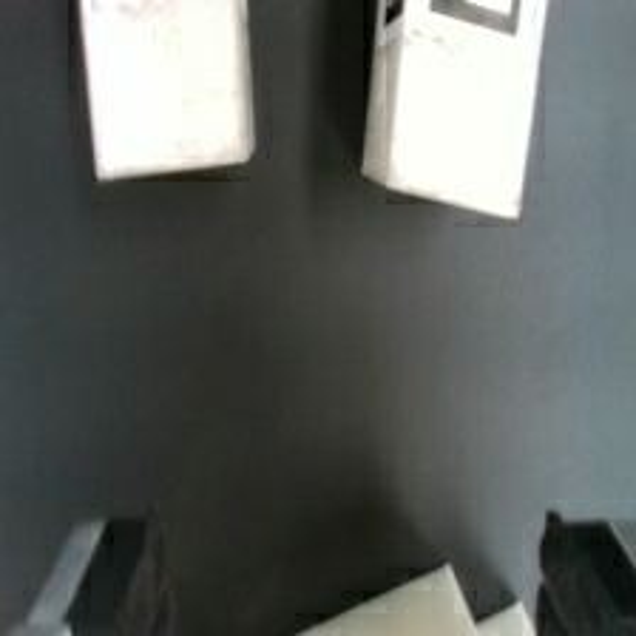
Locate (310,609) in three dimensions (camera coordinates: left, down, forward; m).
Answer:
(0.004, 0.052, 0.141)

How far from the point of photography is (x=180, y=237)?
0.12 metres

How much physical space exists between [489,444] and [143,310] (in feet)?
0.34

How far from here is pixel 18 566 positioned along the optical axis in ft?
0.43

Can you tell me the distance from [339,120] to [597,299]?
84 mm

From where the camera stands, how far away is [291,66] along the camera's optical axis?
0.12 m

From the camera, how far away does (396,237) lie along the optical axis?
0.13 meters

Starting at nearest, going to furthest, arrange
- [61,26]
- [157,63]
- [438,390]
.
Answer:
[157,63] < [61,26] < [438,390]

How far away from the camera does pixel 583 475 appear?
0.471 ft

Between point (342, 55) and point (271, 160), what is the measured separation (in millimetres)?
25

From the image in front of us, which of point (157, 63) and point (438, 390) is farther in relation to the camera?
point (438, 390)

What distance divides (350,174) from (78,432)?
0.09 metres

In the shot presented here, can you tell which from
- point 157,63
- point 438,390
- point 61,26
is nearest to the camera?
point 157,63

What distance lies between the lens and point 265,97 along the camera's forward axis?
119 mm

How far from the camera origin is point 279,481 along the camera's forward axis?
5.28 inches

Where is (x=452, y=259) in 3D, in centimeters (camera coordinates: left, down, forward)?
(-3.8, -0.9, 13.0)

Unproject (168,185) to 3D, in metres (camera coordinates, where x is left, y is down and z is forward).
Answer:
(0.041, -0.019, 0.120)

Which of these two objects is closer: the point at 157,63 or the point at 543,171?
the point at 157,63

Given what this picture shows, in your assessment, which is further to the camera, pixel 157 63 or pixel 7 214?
pixel 7 214

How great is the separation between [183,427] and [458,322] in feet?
0.27

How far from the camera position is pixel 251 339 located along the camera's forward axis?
0.419 feet

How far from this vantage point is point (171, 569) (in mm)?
134

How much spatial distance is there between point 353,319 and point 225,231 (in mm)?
39
